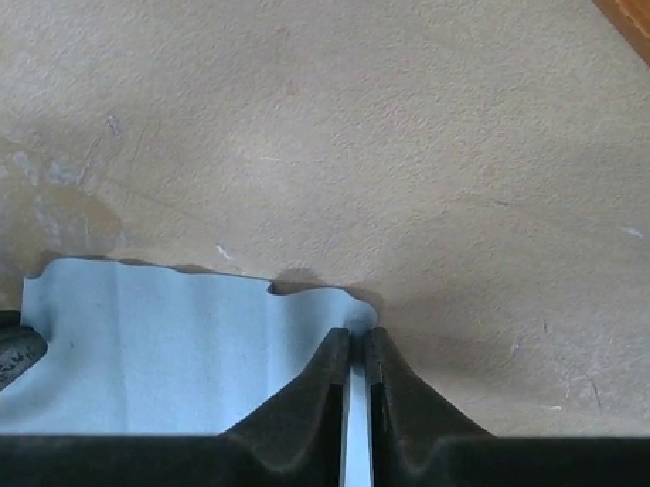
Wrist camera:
Operator: Let me know the depth of the surface at <33, 279>. Measure in mm. Leave out the unit.
Robot: 172
Operator: Estimate the distance between the camera and the surface at <130, 111>. Measure in mm. Leave out the unit.
Robot: 151
Operator: how far away is the surface at <415, 190> from the camera in this shot
Measure in mm. Leave out the unit.
Robot: 138
Operator: Tell me the distance from the camera to the surface at <271, 347>. Measure in mm. Leave out the unit.
Robot: 159
Operator: The surface at <334, 421> vs the surface at <502, 166>: is the first one farther from the camera? (Y/N)
Robot: N.
Operator: From the camera, how far is the surface at <397, 305>, in mm? Leave out the unit.
Robot: 146
Operator: How far is it from the surface at <130, 111> over to the surface at <334, 421>, in mm? Leave out the unit.
Robot: 102
